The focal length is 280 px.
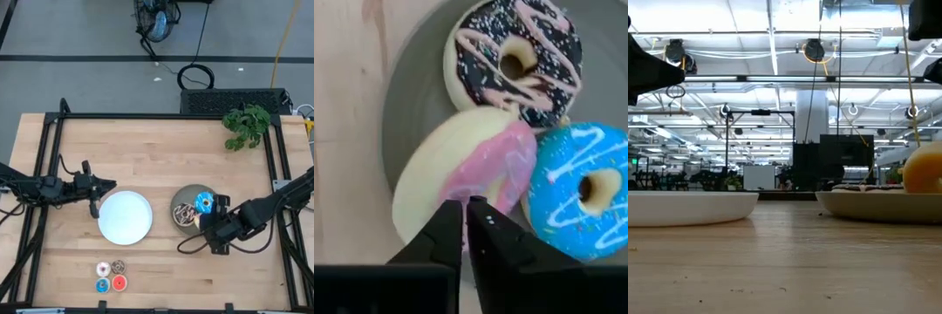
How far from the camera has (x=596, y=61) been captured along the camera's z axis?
20.7cm

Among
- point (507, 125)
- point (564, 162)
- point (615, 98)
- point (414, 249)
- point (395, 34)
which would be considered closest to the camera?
point (414, 249)

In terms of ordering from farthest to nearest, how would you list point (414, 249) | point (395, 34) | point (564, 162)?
point (395, 34), point (564, 162), point (414, 249)

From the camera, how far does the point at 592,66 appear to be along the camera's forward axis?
0.677 feet

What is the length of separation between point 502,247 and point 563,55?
129 millimetres

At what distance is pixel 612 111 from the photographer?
208 mm

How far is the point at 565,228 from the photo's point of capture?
0.522 feet

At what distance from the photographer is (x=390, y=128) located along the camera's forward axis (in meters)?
0.17

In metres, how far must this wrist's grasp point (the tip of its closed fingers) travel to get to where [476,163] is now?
0.02

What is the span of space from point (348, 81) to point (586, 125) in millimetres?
144

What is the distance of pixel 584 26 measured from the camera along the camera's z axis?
0.685ft

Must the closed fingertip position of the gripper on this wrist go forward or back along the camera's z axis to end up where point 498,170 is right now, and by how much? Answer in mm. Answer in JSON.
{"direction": "forward", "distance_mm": 19}

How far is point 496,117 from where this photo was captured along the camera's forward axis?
13.4 cm

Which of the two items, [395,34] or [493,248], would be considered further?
[395,34]

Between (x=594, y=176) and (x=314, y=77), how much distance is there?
176 mm

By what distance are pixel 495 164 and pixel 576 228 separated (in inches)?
2.66

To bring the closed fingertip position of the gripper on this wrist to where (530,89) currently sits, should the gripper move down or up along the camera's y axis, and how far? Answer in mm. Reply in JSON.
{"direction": "up", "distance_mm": 55}

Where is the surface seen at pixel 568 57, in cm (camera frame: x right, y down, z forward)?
(5.2, -5.4, 16.2)

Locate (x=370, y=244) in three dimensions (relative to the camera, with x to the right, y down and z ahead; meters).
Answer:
(-0.063, 0.055, 0.172)

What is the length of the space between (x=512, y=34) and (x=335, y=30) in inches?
4.30

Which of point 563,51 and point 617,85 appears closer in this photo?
point 563,51

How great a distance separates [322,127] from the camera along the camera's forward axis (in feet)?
0.55

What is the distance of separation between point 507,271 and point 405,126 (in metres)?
0.13

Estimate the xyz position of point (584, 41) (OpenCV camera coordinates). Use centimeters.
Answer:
(7.8, -8.0, 20.7)

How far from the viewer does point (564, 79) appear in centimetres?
16.0

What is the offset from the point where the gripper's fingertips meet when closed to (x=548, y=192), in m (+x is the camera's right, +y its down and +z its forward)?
(0.043, 0.000, 0.047)
